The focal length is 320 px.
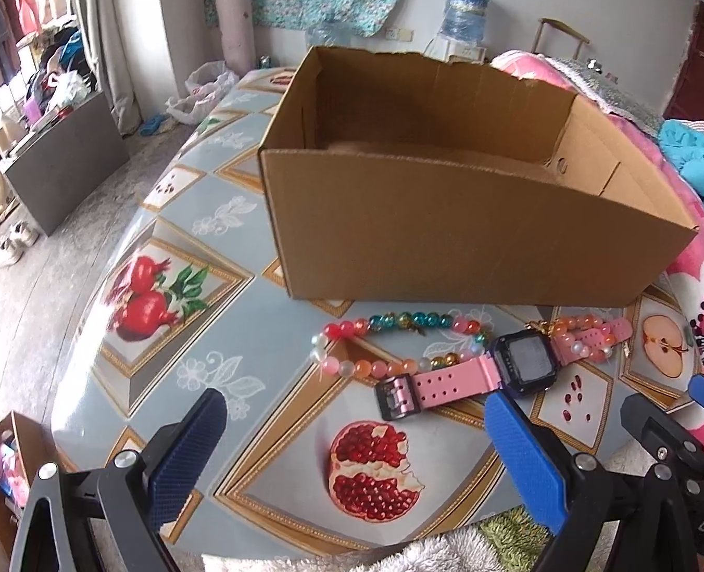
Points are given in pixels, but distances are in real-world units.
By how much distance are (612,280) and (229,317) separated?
28.3 cm

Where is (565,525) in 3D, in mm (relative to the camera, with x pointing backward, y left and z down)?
(-40, -44, 48)

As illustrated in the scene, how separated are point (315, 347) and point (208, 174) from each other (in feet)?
0.756

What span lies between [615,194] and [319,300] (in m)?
0.313

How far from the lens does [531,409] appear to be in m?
0.172

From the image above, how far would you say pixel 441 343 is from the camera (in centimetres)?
20.0

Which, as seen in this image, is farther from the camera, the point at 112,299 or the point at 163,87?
the point at 163,87

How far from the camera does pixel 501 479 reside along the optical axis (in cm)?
14.8

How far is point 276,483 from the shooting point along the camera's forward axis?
14.7cm

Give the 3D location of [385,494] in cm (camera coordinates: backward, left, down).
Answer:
(-14.7, -1.8, 11.3)

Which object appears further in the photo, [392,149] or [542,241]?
[392,149]

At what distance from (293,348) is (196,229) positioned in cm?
14.5

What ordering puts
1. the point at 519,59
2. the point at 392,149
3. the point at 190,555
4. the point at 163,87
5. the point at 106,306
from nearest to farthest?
the point at 190,555 < the point at 106,306 < the point at 392,149 < the point at 519,59 < the point at 163,87

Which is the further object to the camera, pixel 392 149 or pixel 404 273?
pixel 392 149

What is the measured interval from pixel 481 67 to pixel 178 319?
1.207ft

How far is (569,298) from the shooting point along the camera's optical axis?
207 mm

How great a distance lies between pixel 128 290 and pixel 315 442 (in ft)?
0.621

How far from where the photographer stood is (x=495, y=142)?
1.075 ft

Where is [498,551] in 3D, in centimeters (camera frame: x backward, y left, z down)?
(-12.5, -8.8, 15.5)

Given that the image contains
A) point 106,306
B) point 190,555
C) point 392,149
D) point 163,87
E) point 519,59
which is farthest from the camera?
point 163,87

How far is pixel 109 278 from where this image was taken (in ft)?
0.731

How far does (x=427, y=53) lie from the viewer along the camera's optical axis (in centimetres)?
164.6

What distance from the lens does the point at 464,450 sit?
159 millimetres
